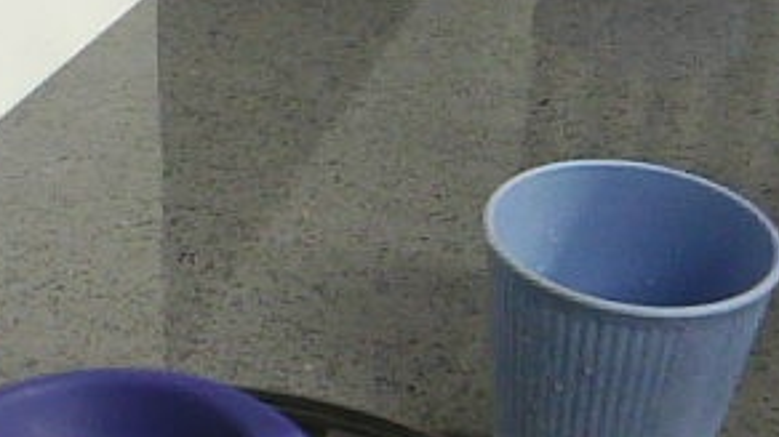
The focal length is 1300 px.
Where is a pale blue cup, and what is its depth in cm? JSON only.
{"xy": [633, 273], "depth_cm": 41.4}
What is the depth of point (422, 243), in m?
0.566
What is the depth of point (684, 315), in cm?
34.9
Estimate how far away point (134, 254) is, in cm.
55.9
